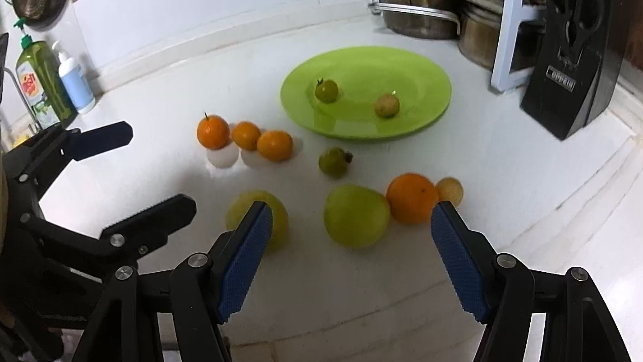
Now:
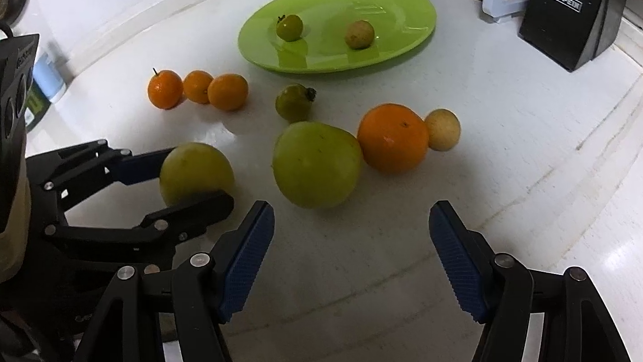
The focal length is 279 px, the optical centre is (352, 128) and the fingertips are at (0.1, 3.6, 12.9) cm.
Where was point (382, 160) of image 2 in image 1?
[404, 215]
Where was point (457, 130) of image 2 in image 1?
[461, 194]
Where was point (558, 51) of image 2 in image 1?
[552, 123]
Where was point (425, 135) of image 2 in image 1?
[436, 197]
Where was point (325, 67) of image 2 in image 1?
[357, 133]
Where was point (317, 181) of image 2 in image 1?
[360, 230]
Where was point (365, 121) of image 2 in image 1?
[393, 186]
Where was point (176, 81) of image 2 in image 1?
[224, 126]
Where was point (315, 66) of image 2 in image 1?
[349, 131]
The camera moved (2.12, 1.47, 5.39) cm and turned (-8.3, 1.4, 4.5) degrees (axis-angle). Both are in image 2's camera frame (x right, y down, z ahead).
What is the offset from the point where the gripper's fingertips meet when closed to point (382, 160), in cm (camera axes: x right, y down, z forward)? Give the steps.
Same point in image 1: (404, 215)
Lens distortion: too large to triangulate
Depth by eye: about 15.2 cm
Right of the camera = (x - centre x) * depth / focal length = (382 - 352) * 15.2 / 279 = 1.6 cm
Down from the camera = (y - centre y) * depth / focal length = (160 - 128) * 15.2 / 279 = 1.7 cm
From the fingertips = (right, down, depth) - fingertips = (1.6, 1.7, 15.2) - (0.1, 3.6, 12.9) = (1.5, -1.9, 2.3) cm
Between the fingers? no
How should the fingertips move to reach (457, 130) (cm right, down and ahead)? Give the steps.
Same point in image 1: (461, 194)
Lens distortion: too large to triangulate
Depth by eye: about 16.3 cm
Right of the camera: about 6.5 cm
Down from the camera: about 0.1 cm
From the fingertips = (right, down, depth) - fingertips = (6.5, 0.1, 16.3) - (0.1, 3.6, 12.9) = (6.4, -3.5, 3.4) cm
Between the fingers? no
